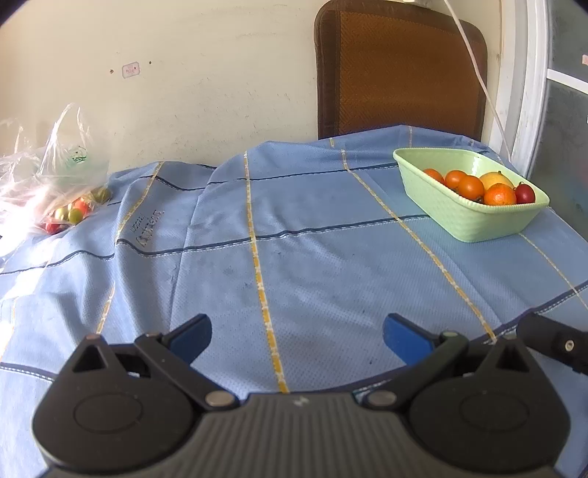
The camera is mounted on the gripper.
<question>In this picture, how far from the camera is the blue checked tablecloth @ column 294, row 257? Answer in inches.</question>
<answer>Estimated at 9.3 inches.</answer>
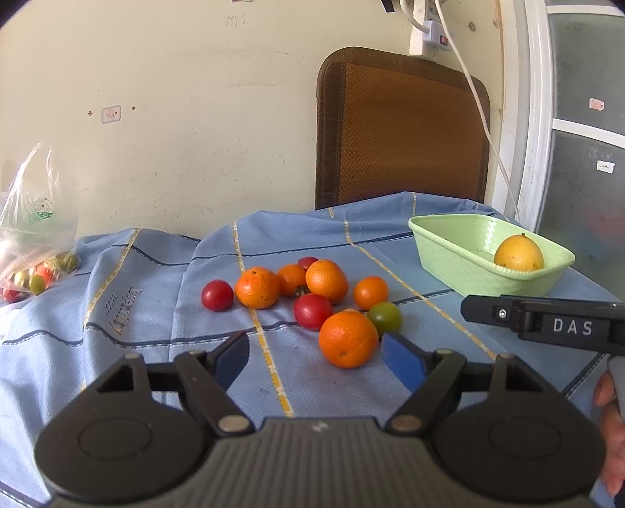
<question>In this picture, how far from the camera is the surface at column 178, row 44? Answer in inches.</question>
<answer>Estimated at 11.2 inches.</answer>
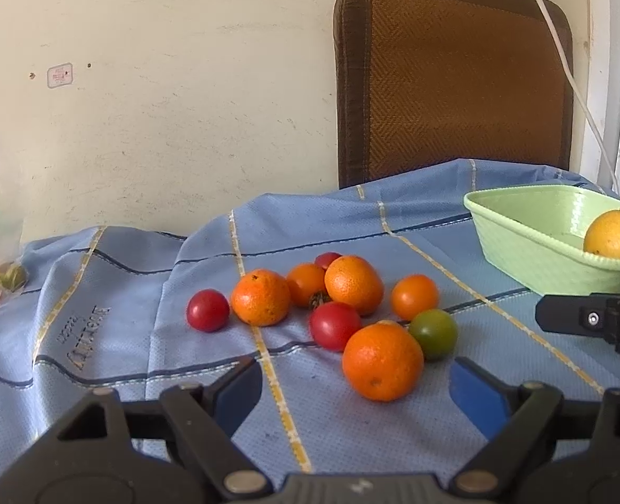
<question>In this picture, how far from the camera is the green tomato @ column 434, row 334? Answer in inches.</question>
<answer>Estimated at 7.6 inches.</answer>
